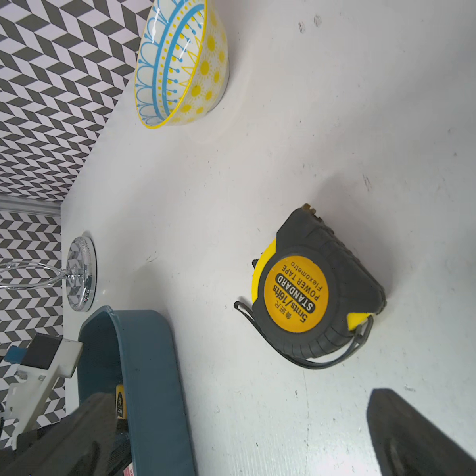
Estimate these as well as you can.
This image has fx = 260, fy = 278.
How far is it from the fingertips to the patterned bowl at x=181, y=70? (in inches) 11.5 inches.
Sideways move to line up with the dark teal storage box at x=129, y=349, please. (in inches) Maybe 3.5 inches left.
How far must I push the gripper forward so the fingertips line up with the dark teal storage box? (in inches) The dark teal storage box is 4.7 inches ahead.
